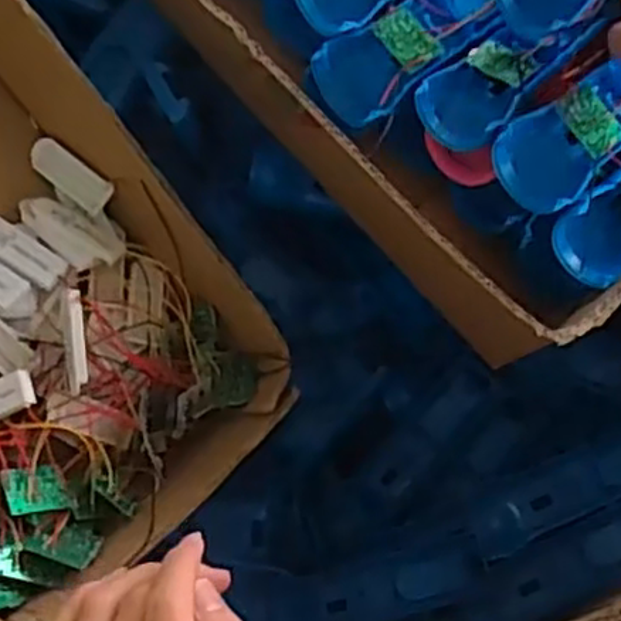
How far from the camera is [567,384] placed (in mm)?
653

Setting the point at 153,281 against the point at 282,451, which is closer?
the point at 153,281

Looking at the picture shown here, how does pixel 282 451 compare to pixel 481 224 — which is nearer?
pixel 481 224

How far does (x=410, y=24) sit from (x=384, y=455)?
1.017 feet

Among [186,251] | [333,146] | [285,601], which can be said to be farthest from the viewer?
[285,601]

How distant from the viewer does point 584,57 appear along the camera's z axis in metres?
0.540

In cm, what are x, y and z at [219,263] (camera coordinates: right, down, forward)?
(-5.3, -2.8, 53.9)

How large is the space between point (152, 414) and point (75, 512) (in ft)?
0.232

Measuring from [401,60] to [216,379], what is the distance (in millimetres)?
218

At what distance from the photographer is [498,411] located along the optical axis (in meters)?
0.662

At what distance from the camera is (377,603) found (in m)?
0.612

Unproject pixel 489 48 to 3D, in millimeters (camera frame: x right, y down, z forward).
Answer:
(102, -148, 519)

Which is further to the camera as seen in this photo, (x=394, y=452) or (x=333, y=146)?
(x=394, y=452)

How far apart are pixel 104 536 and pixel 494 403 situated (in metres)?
0.293

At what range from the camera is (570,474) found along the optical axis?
0.621 meters

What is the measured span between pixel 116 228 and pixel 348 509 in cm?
27.2

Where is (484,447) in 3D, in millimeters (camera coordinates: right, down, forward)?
(130, 102, 673)

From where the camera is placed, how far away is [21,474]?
500 millimetres

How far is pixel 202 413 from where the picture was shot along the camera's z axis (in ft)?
1.777

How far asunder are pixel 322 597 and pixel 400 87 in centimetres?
34.7

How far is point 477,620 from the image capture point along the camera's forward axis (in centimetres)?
61.5

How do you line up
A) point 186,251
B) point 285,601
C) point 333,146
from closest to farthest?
point 333,146, point 186,251, point 285,601

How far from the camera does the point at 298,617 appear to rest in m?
0.629
